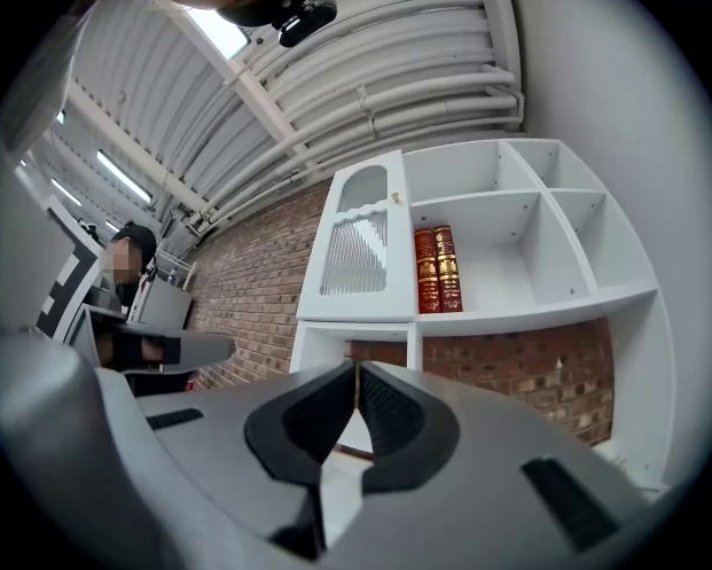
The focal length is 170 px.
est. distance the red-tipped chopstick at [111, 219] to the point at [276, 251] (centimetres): Red-tipped chopstick not visible.
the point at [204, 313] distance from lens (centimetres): 143.7
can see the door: Yes.
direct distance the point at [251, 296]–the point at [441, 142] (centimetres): 180.4
